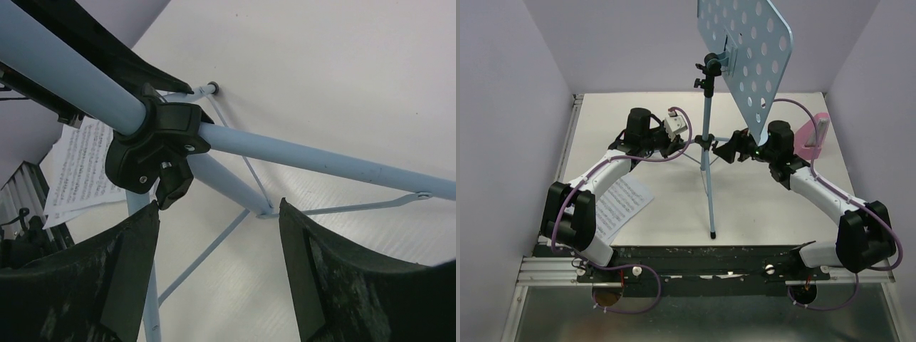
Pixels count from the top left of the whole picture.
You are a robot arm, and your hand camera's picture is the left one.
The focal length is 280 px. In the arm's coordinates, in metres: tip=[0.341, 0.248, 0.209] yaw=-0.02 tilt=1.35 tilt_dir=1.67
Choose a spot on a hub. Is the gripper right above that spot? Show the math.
Hub: at (158, 149)
Going straight down, the gripper lands at: (303, 259)
Gap right in the image ≈ -0.019 m
Gap up in the image ≈ 0.025 m
Image right, in the arm's axes = (cos(yaw), sin(yaw)) = (cos(-0.02), sin(-0.02)) = (1.000, -0.020)
Image up, in the arm's axes = (-sin(yaw), cos(yaw)) = (0.020, 1.000)
Move = gap right × image right + gap up × image up = -0.019 × (1.000, -0.020) + 0.025 × (0.020, 1.000) = (-0.018, 0.025) m
Goal = tip + move = (0.341, 0.248) + (-0.018, 0.025) = (0.323, 0.273) m
Length of the move = √((-0.018)² + 0.025²) = 0.031 m
Lined up (within 0.02 m)? 0.031 ≥ 0.02, so no
